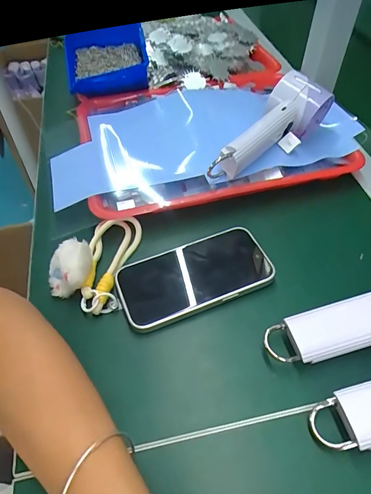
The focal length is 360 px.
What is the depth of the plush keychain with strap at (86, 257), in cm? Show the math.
Opposite edges: (100, 222), (100, 314)
Physical size across the line of sight ≈ 9.0 cm
Size in the image = 314 - 222 = 92 px
Distance from the camera = focal length * physical size / size in the image = 360 * 9.0 / 92 = 35.2 cm
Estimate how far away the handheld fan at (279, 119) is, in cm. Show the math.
Opposite edges: (300, 72), (212, 178)
Physical size across the line of sight ≈ 16.2 cm
Size in the image = sqrt((300 - 212)^2 + (178 - 72)^2) = 138 px
Distance from the camera = focal length * physical size / size in the image = 360 * 16.2 / 138 = 42.3 cm
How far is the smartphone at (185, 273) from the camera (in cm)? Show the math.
Opposite edges: (122, 307), (265, 253)
Physical size across the line of sight ≈ 14.9 cm
Size in the image = sqrt((265 - 122)^2 + (307 - 253)^2) = 153 px
Distance from the camera = focal length * physical size / size in the image = 360 * 14.9 / 153 = 35.1 cm
